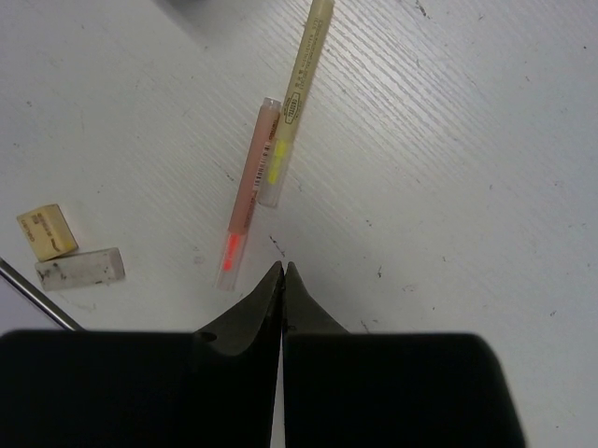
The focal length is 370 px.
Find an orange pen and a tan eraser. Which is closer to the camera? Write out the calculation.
Orange pen: pixel (268, 114), depth: about 20.6 cm
Tan eraser: pixel (47, 231), depth: about 23.0 cm
Compare the depths: 20.6 < 23.0
Closer to the camera: orange pen
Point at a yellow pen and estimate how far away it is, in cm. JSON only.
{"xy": [306, 77], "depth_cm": 20.1}
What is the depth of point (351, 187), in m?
0.218
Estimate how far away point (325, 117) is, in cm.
21.1
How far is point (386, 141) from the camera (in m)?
0.210
